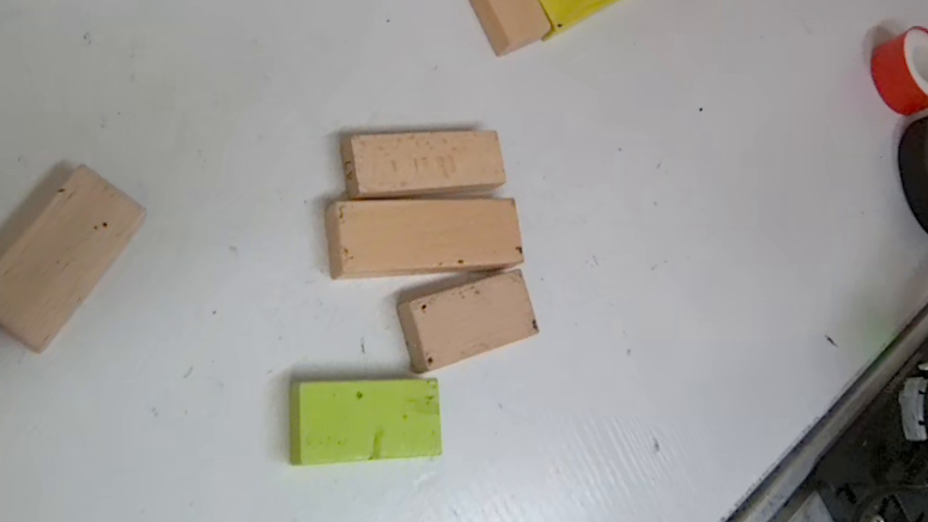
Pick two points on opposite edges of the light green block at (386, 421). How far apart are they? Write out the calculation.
Real size ≈ 6.1 cm
Endpoints: (290, 423), (441, 421)
Size in the image = √((441 − 290)² + (423 − 421)²) = 151 px
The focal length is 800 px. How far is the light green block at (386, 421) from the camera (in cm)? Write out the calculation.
Depth = focal length × real size ÷ size in the image = 800 × 6.1 ÷ 151 = 32.3 cm
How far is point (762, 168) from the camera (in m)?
0.468
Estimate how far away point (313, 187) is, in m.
0.343
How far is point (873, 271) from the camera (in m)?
0.489
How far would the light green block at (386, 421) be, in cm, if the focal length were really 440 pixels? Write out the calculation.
Depth = focal length × real size ÷ size in the image = 440 × 6.1 ÷ 151 = 17.8 cm
